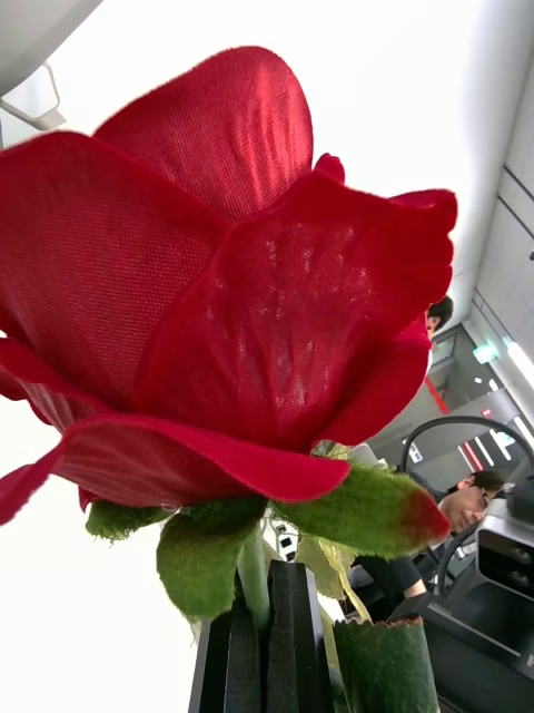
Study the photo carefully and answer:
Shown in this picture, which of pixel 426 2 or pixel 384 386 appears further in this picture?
pixel 426 2

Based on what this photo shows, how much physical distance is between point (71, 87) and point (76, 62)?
9.2 cm

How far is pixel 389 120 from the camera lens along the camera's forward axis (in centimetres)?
241.0

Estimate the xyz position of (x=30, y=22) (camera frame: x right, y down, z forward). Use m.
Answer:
(-0.666, -0.951, 1.230)

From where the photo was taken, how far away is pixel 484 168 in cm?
315.7

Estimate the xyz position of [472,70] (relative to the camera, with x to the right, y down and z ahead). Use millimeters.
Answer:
(1131, -1560, 2351)

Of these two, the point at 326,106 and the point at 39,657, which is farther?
the point at 326,106

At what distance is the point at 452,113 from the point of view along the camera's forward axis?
2552 mm

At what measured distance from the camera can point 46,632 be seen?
364 millimetres

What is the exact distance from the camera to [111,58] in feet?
5.252

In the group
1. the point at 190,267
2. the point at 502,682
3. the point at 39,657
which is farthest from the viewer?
the point at 39,657

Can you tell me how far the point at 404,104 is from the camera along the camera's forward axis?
2345 mm

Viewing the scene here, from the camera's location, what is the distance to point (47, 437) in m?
0.482

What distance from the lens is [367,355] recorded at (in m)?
0.086

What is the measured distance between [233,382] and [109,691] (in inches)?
17.94

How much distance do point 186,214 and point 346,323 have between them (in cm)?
3.5

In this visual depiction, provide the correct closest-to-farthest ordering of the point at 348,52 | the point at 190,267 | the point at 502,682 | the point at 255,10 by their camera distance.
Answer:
the point at 190,267
the point at 502,682
the point at 255,10
the point at 348,52

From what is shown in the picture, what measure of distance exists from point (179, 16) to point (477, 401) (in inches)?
196.71

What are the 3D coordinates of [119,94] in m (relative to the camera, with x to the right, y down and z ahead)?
(-0.576, -1.044, 1.716)

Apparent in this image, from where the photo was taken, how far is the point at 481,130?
109.74 inches

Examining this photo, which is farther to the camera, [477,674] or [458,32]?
[458,32]

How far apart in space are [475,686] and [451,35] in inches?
106.14

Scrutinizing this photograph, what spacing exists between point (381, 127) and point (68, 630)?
2.676 m
